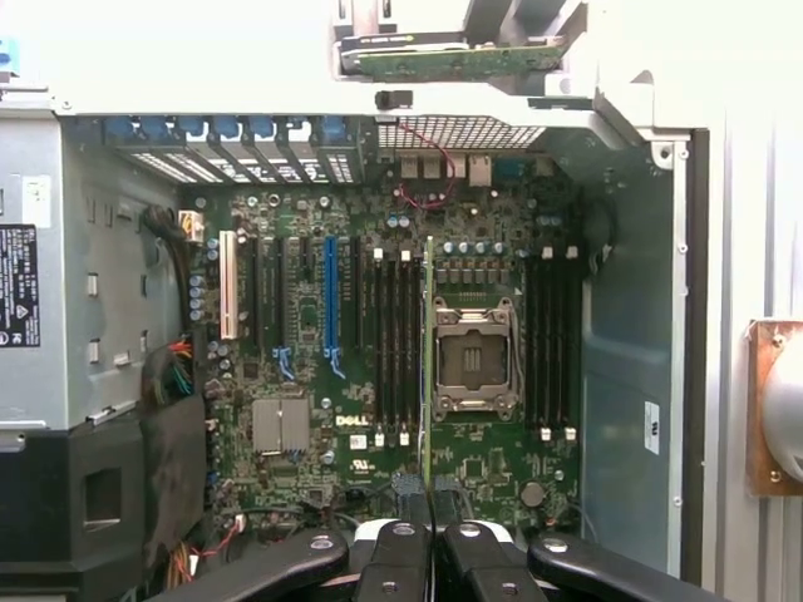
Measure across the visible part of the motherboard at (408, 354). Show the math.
Actual span ≈ 31.1 cm
Endpoints: (209, 370), (578, 341)
Span in pixels = √((578 − 209)² + (370 − 341)²) = 370 px
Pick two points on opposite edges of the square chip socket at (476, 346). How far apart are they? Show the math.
Actual span ≈ 8.5 cm
Endpoints: (476, 309), (476, 410)
Span in pixels = 410 − 309 = 101 px
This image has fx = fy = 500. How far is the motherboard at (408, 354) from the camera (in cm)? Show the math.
Depth = focal length × actual span / span in pixels = 500 × 31.1 / 370 = 42.0 cm
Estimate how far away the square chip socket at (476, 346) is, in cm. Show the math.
Depth = focal length × actual span / span in pixels = 500 × 8.5 / 101 = 42.1 cm
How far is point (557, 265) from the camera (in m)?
0.41
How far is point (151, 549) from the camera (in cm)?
30.3
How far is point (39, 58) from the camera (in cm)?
26.8
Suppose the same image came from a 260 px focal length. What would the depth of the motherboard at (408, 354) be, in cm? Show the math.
Depth = focal length × actual span / span in pixels = 260 × 31.1 / 370 = 21.9 cm
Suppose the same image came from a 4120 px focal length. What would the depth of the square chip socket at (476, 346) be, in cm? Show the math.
Depth = focal length × actual span / span in pixels = 4120 × 8.5 / 101 = 346.7 cm
